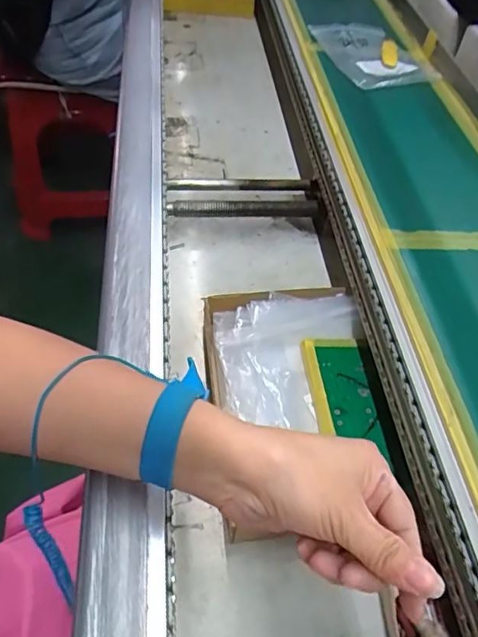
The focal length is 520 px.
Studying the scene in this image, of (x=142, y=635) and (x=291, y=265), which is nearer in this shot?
(x=142, y=635)

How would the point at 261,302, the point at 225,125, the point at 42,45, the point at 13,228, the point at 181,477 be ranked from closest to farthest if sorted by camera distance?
the point at 181,477 → the point at 261,302 → the point at 225,125 → the point at 42,45 → the point at 13,228

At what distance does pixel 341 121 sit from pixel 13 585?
1.822 ft

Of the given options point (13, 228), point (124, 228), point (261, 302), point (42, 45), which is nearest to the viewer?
point (124, 228)

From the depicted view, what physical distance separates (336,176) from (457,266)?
162 millimetres

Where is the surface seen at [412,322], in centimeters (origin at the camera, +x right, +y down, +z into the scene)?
(14.3, 0.3, 42.4)

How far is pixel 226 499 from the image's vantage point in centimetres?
27.7

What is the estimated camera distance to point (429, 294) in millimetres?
435

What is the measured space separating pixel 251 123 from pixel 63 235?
1004mm

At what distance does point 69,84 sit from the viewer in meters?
1.149

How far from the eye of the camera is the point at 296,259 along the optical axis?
24.10 inches

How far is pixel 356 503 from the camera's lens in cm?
26.7

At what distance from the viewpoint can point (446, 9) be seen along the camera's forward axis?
68.6 centimetres

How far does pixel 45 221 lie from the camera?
1552 millimetres

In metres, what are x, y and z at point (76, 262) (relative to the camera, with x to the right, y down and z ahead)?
(-0.511, -0.180, 1.647)

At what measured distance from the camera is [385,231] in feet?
1.578

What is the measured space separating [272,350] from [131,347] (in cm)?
15.6

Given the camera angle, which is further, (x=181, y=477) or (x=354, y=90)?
(x=354, y=90)

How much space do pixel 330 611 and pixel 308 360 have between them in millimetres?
200

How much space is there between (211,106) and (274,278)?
1.093 ft

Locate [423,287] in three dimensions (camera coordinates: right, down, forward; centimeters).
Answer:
(15.9, -2.7, 44.1)

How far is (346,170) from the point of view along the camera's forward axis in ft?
1.741

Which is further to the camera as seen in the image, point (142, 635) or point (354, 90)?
point (354, 90)
